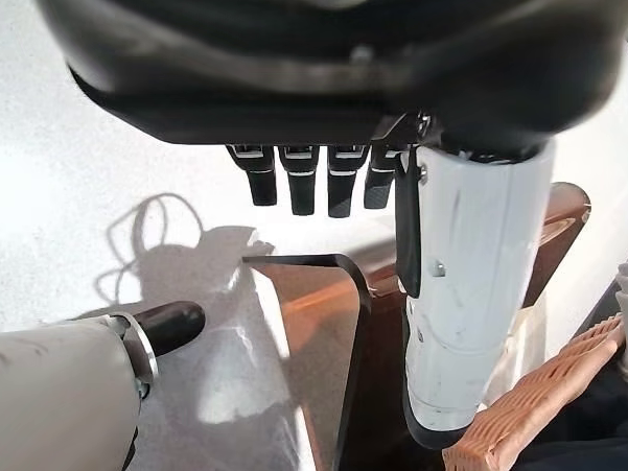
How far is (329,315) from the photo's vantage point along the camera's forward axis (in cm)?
55.9

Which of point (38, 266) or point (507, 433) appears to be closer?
point (507, 433)

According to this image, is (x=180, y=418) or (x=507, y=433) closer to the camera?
(x=507, y=433)

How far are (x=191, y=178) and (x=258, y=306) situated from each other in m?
0.229

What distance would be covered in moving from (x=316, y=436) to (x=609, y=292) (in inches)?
32.55

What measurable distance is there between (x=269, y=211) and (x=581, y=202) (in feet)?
1.374

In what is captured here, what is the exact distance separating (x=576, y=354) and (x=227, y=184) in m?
0.491

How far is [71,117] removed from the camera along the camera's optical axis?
50.3 cm

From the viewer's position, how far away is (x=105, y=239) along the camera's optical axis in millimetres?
481

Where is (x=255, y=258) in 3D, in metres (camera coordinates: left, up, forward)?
(0.084, -0.033, 0.486)

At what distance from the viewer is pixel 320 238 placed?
0.588m

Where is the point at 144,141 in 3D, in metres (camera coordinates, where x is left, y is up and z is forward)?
(0.262, 0.145, 0.530)

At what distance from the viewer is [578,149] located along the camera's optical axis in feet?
3.014

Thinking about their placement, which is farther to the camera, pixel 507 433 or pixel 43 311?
pixel 43 311

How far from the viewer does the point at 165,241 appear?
19.90 inches

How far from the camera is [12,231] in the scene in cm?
44.9

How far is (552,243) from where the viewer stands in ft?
1.019

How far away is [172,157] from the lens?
1.765ft

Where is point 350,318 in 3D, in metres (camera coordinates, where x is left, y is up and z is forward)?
(-0.062, -0.141, 0.570)

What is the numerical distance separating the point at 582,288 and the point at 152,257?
943 millimetres

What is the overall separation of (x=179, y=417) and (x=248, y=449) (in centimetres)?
10.7
